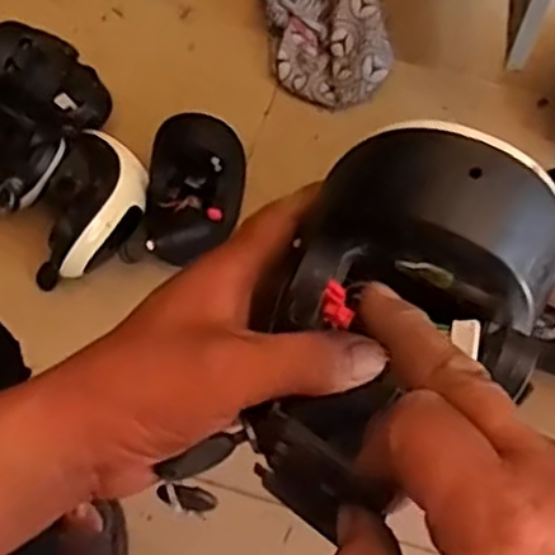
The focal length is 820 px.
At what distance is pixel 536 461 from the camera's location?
0.23m

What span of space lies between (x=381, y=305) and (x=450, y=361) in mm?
36

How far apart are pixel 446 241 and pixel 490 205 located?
0.02 m

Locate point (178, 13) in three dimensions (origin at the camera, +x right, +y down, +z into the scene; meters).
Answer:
(-0.134, -0.357, 1.120)

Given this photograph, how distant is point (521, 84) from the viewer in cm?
102.8

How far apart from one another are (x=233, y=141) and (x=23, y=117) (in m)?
0.23

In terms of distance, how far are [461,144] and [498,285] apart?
54 mm

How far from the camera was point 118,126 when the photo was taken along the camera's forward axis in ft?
3.31

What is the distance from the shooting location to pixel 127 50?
1.09 metres

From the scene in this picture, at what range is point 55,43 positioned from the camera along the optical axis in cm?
96.5

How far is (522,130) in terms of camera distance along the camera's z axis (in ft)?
3.42

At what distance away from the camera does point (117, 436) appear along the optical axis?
295 millimetres

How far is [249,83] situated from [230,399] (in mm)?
822

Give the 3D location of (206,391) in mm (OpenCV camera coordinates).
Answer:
(-25, 40, 285)

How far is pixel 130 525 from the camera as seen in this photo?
2.604 feet

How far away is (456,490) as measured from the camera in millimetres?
219

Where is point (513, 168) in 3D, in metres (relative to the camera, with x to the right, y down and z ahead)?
(0.088, -0.041, 0.306)

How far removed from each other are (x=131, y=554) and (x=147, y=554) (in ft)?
0.05
